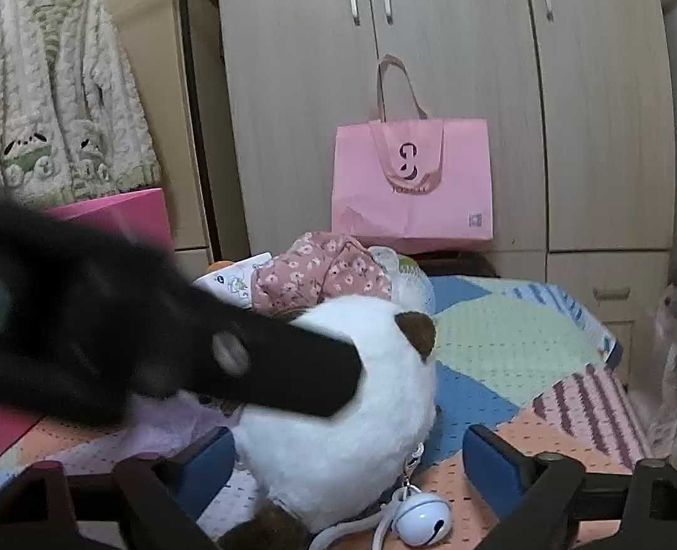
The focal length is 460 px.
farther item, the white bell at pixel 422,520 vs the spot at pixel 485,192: spot at pixel 485,192
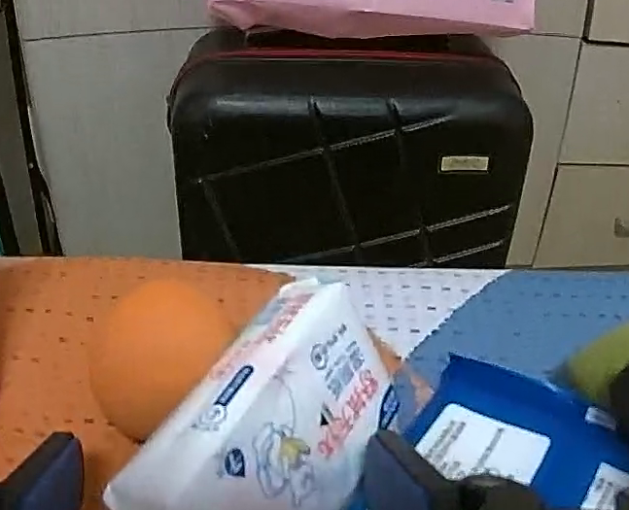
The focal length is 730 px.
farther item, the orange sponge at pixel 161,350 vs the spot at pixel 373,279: spot at pixel 373,279
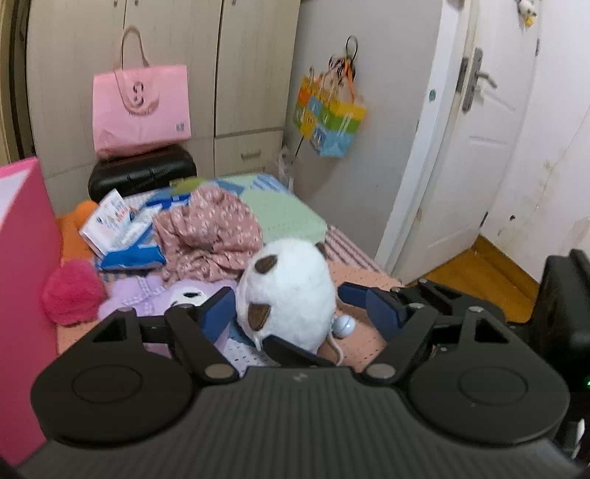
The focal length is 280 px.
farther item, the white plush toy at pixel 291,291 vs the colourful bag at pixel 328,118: colourful bag
